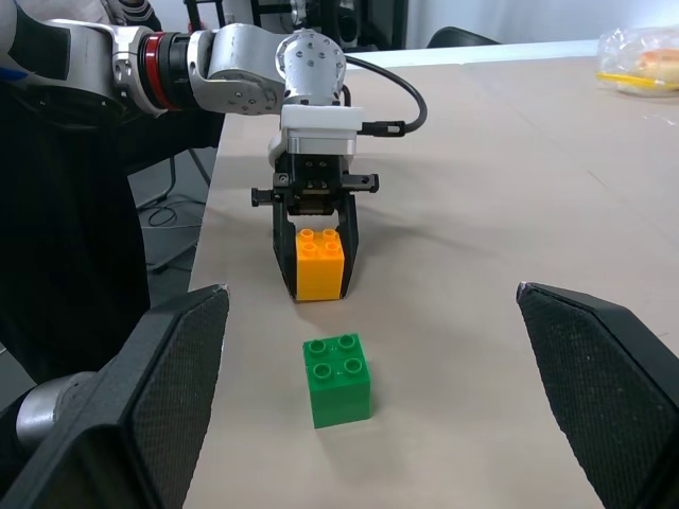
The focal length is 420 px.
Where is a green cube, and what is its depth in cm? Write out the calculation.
Location: (337, 375)
Endpoints: (331, 338), (345, 422)
Size in the image = √((345 - 331)² + (422 - 338)²) = 85 px
Real size ≈ 4.3 cm
Depth = focal length × real size / size in the image = 420 × 4.3 / 85 = 21.2 cm
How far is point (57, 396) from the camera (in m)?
0.37
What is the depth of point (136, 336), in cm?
7.0
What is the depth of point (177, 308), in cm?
7.7
